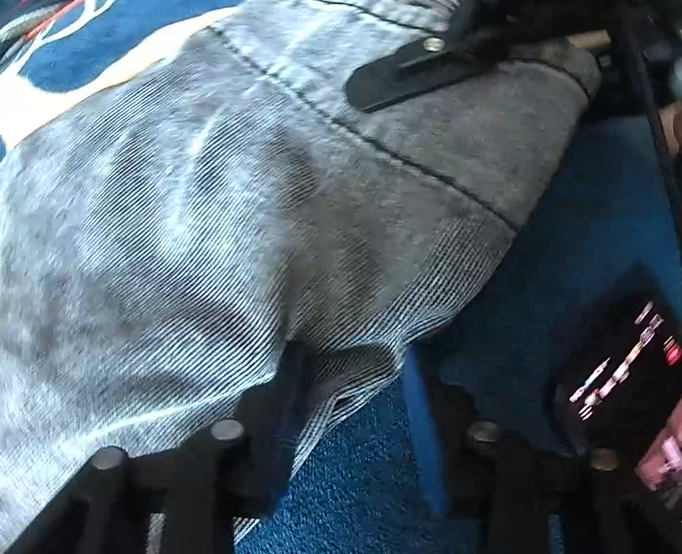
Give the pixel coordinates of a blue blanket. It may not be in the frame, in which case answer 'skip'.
(359, 552)
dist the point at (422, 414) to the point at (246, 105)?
roughly 0.122 metres
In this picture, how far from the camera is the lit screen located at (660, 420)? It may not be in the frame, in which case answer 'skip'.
roughly 0.111 metres
